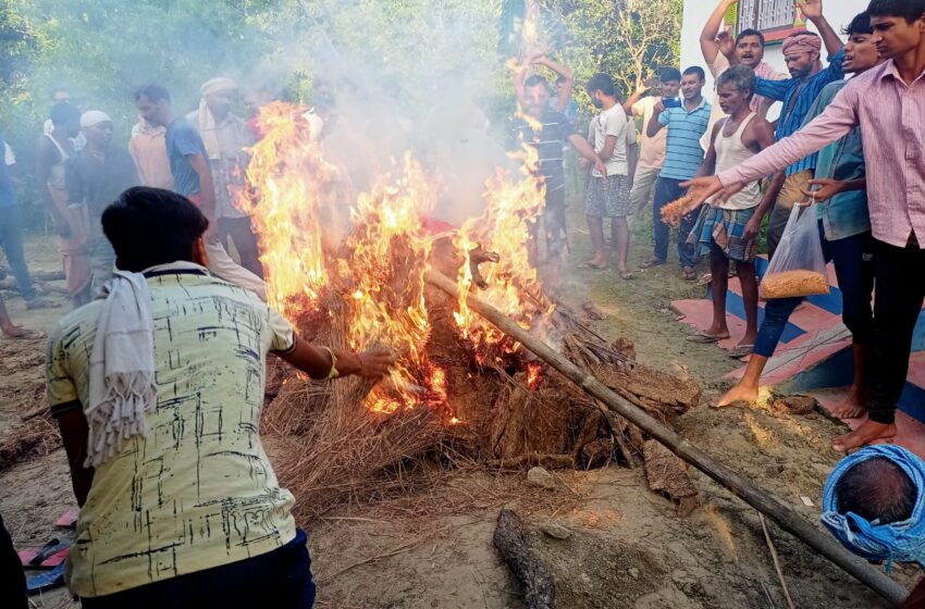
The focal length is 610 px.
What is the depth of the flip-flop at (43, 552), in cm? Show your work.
Endpoints: (21, 562), (69, 546)
Actual span ≈ 28.5 cm
Apparent span = √((69 − 21)² + (562 − 546)²) = 51 px
Distance = focal length × actual span ÷ apparent span = 610 × 28.5 ÷ 51 = 340.9 cm
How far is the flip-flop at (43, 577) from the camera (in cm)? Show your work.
Endpoints: (26, 587), (64, 573)
Actual span ≈ 21.1 cm
Apparent span = √((64 − 26)² + (587 − 573)²) = 40 px
Distance = focal length × actual span ÷ apparent span = 610 × 21.1 ÷ 40 = 321.8 cm
